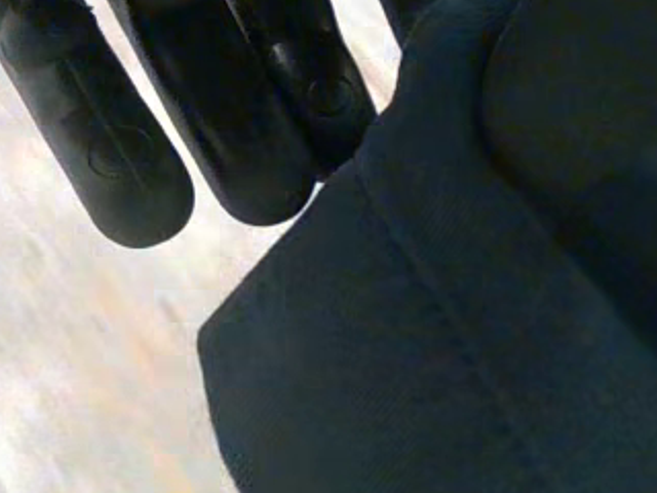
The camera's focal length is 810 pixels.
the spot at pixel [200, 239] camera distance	70.3 cm.
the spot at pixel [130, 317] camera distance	69.4 cm.
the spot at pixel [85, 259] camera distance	72.1 cm.
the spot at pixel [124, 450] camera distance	65.9 cm.
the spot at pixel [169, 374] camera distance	67.1 cm.
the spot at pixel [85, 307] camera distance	70.7 cm.
